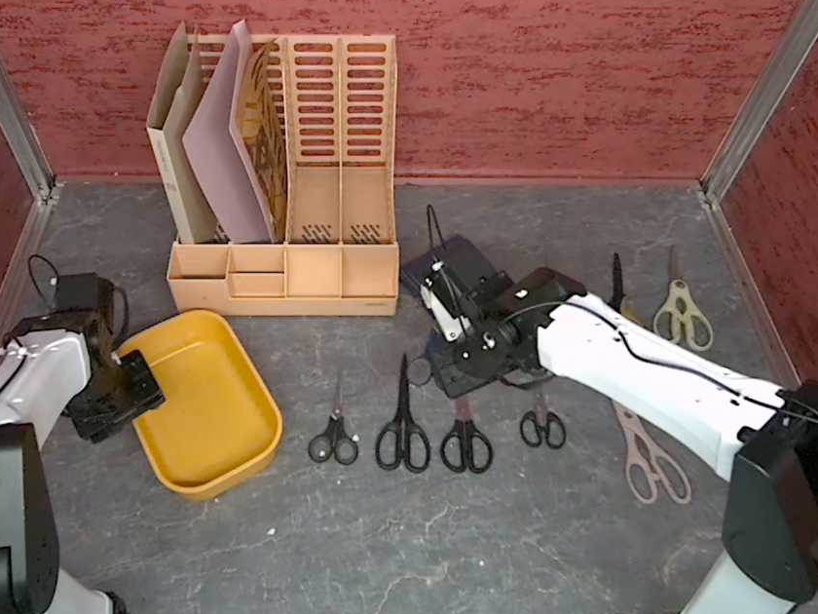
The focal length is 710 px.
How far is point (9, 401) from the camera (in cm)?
52.3
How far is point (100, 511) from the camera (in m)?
0.875
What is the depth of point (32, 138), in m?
1.187
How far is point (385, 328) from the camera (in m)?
1.041
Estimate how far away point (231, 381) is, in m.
0.983
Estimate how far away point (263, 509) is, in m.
0.878
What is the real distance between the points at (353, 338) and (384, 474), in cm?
20.9
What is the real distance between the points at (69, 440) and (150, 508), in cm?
15.1
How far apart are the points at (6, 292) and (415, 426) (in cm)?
69.3
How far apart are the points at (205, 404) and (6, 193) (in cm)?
53.0
